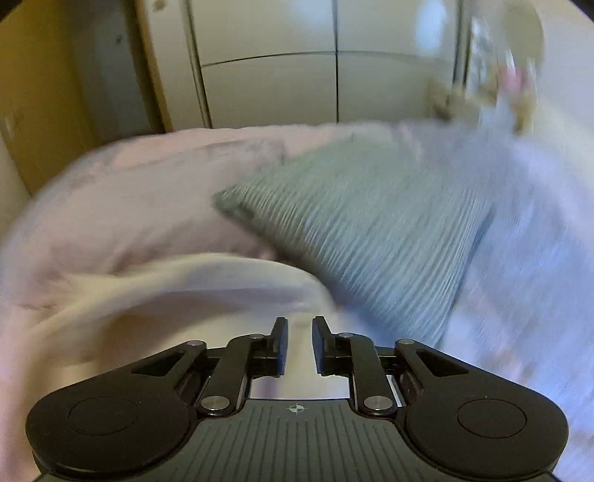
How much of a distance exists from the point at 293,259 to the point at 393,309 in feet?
0.54

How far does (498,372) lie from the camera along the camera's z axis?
0.29 meters

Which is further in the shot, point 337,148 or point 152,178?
point 152,178

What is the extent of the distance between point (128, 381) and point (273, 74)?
1.87m

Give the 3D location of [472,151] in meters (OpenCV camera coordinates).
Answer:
(0.520, -0.309, 0.641)

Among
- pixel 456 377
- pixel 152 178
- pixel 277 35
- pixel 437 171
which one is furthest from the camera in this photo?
pixel 277 35

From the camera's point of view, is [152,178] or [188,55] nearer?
[152,178]

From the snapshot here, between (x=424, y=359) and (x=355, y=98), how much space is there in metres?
1.89

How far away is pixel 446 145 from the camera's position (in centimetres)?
68.8

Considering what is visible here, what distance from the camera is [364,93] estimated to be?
1.54 meters

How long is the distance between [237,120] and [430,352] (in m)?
2.00

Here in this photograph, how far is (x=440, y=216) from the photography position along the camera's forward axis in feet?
1.12

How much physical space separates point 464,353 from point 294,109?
1.78 meters

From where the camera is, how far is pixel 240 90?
1582 mm

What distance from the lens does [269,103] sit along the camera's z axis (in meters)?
1.65

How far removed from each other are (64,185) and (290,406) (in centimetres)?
113.9

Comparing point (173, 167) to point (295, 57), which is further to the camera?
point (295, 57)

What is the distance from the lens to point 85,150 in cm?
161.3

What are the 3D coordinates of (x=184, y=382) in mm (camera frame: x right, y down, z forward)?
(-29, 34, 66)

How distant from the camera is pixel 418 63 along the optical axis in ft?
4.30

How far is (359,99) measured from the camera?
1.59m

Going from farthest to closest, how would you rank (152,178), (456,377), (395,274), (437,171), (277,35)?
(277,35), (152,178), (437,171), (395,274), (456,377)

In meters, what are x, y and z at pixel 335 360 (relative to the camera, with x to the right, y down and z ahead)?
(0.015, 0.035, 0.089)
